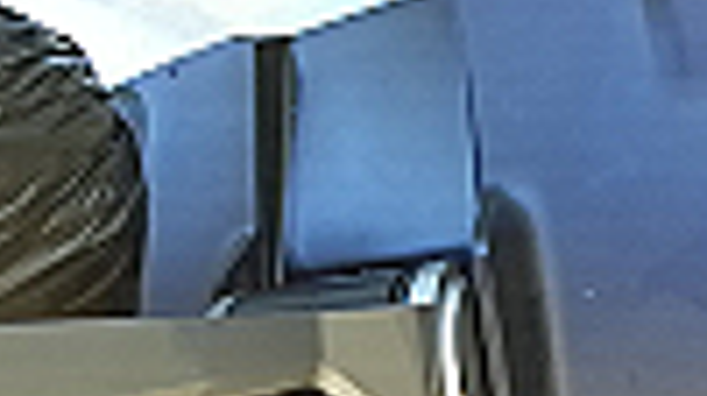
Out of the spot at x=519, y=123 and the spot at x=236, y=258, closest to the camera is the spot at x=519, y=123.
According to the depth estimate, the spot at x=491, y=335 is 14.9 inches from the camera.
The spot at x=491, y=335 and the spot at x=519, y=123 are 5.4 inches apart.
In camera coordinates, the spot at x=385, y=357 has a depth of 11.9 inches.
